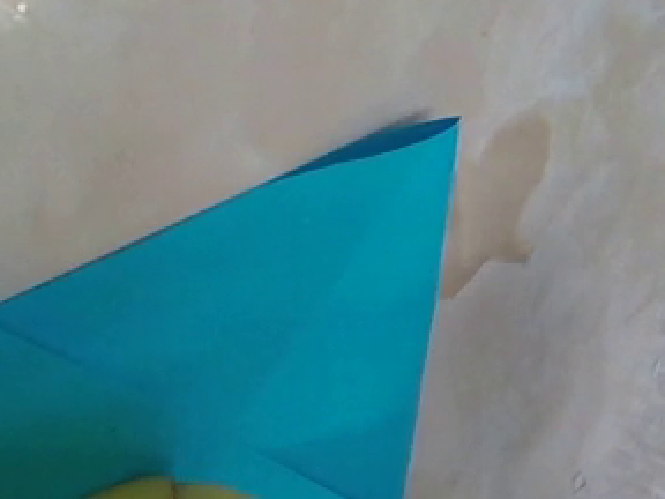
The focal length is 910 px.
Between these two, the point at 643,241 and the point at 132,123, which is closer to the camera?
the point at 132,123

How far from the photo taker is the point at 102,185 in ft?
0.240

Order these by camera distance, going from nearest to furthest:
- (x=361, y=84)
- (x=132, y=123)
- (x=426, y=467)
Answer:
(x=132, y=123) → (x=361, y=84) → (x=426, y=467)

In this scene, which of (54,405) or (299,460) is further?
(299,460)

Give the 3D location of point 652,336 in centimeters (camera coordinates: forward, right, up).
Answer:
(26.2, 8.4, -2.3)

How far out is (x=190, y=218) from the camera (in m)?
0.084

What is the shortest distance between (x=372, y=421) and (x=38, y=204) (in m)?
0.063

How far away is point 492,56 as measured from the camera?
12.6 centimetres

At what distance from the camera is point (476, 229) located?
140 millimetres

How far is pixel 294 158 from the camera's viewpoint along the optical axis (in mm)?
95

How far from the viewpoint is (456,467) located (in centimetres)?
16.7

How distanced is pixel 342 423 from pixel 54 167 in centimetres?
5.8

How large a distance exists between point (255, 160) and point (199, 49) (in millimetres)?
15

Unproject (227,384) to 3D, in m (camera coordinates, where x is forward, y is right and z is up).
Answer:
(0.093, -0.011, -0.014)

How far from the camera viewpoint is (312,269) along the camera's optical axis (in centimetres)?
9.9

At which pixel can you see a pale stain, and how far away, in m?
(492, 179), 0.139 m

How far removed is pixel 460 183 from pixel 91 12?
74 millimetres

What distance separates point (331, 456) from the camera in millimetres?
114
